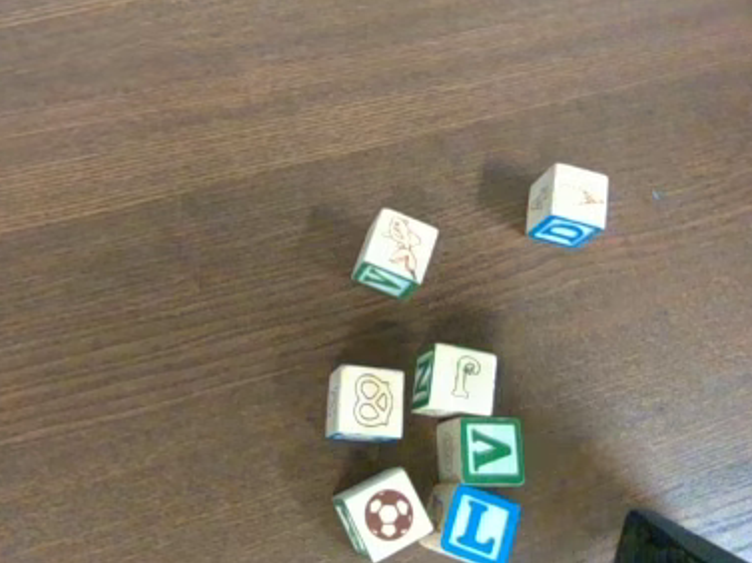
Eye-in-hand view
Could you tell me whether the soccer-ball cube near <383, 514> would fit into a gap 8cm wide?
yes
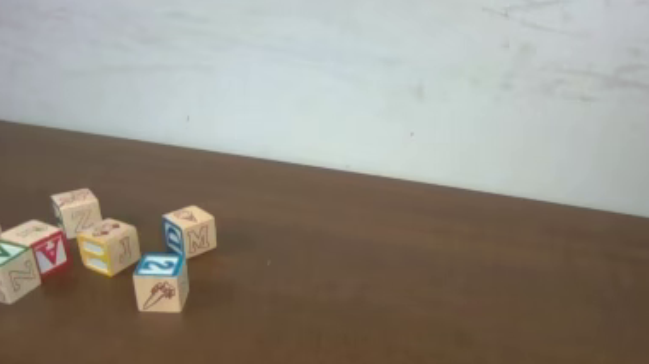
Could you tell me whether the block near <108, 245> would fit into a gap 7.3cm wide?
yes
